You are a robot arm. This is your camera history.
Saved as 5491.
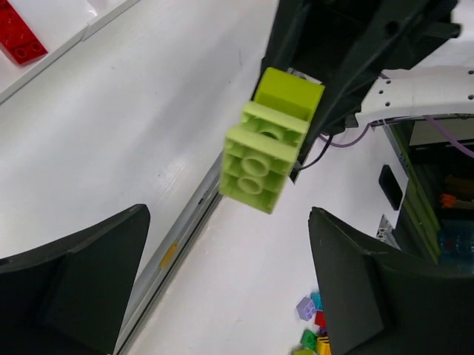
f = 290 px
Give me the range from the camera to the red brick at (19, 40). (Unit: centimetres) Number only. 28.9
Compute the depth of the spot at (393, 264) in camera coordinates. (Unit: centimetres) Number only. 7.5
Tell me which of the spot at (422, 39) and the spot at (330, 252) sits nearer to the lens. spot at (330, 252)
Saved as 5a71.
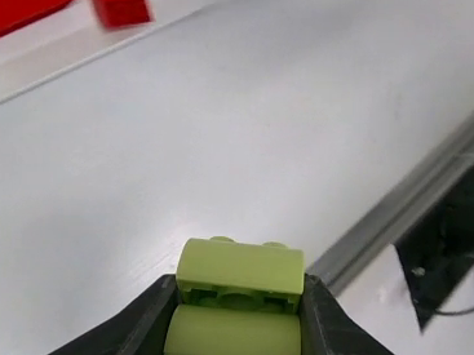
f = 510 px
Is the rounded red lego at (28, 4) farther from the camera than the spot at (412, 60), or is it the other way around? spot at (412, 60)
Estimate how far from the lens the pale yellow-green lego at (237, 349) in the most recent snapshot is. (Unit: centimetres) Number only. 11.5
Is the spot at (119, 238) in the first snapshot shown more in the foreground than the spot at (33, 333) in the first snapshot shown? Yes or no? no
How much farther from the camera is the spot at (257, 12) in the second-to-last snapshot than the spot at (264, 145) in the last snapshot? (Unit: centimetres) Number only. 10.9
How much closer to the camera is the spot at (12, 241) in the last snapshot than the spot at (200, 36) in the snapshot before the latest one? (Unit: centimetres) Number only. 14.4
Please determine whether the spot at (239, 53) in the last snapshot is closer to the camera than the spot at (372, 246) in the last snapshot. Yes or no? yes
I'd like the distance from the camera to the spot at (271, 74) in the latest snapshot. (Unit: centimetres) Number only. 44.6
